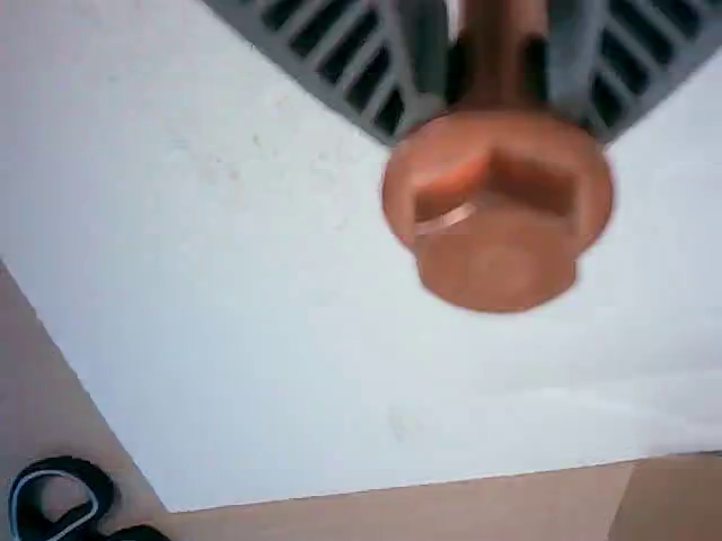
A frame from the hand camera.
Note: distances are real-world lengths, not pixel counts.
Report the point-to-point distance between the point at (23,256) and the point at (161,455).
approximately 10.2 cm
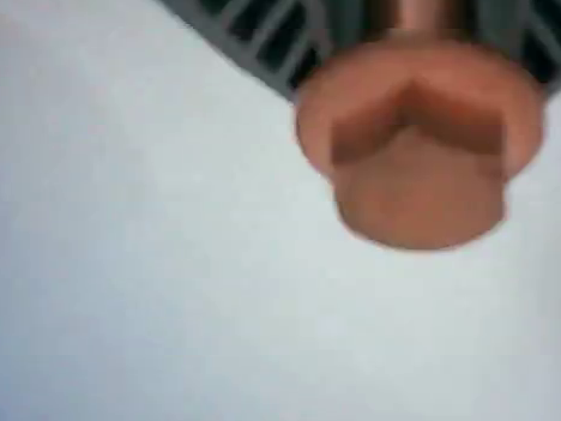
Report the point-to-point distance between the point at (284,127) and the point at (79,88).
approximately 5.2 cm
